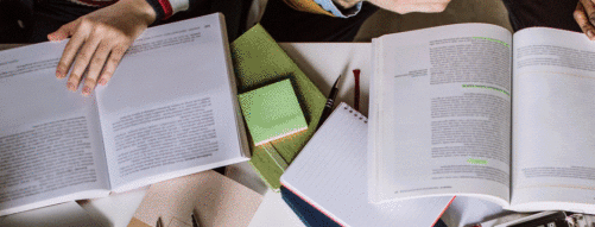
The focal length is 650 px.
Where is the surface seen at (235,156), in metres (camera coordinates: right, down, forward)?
(-0.09, 0.07, 1.06)

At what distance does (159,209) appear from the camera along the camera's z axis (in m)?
1.10

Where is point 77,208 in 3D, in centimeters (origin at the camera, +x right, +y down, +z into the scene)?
(-35, 15, 111)

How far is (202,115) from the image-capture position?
1084 mm

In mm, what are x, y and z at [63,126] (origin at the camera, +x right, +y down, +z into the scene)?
(-363, 24, 1111)

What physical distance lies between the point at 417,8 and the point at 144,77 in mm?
478

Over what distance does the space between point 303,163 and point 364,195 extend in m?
0.11

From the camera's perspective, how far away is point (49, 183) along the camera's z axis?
42.8 inches

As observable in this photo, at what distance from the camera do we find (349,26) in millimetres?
1450

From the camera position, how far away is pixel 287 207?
3.51 feet

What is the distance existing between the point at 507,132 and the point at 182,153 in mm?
517

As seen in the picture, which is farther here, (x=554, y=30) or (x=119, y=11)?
(x=119, y=11)

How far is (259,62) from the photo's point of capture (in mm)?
1137

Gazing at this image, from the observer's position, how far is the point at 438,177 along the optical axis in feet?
3.13

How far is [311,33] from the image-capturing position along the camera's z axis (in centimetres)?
141

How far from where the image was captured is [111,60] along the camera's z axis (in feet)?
3.75

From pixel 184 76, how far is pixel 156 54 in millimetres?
71

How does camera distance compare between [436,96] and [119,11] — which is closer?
[436,96]

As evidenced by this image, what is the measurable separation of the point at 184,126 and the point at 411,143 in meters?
0.36

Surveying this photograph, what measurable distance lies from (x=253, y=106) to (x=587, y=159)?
54cm
